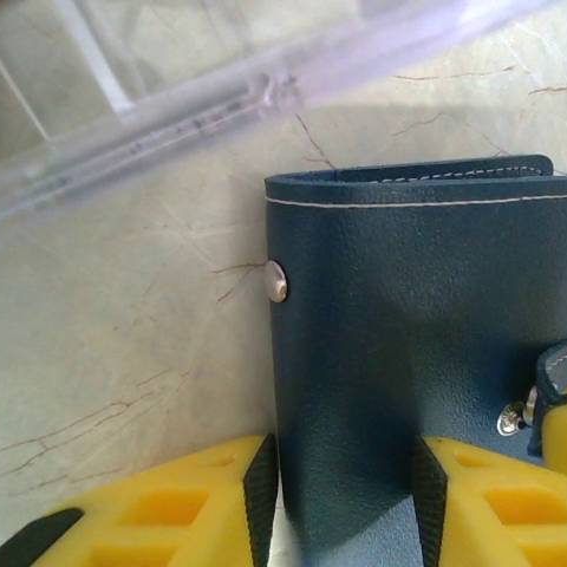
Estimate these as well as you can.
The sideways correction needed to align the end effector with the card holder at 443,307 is 1.7 centimetres right.
